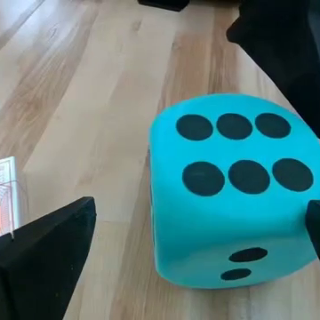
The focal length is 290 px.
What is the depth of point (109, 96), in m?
0.267
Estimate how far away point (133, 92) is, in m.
0.273
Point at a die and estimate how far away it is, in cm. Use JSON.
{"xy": [242, 191], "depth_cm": 10.9}
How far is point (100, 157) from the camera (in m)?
0.223
